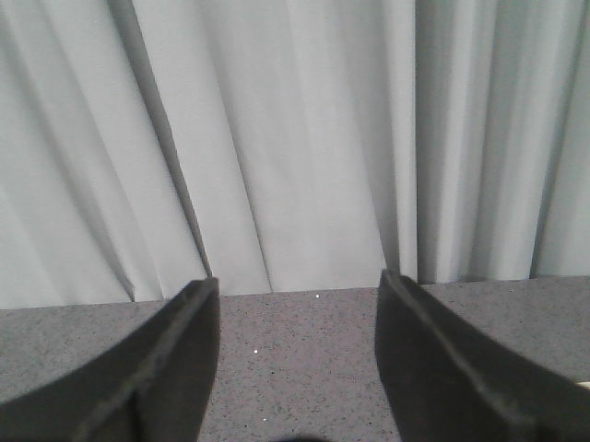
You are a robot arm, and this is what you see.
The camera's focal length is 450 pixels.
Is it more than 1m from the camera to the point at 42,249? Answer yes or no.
no
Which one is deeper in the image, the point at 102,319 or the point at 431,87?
the point at 102,319
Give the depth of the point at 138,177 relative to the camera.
approx. 0.622m
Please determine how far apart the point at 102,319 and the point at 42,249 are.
approx. 0.141m
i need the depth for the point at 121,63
approx. 0.557m
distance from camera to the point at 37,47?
approx. 0.567m
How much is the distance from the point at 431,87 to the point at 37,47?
approx. 0.504m
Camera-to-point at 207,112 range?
approx. 0.575m
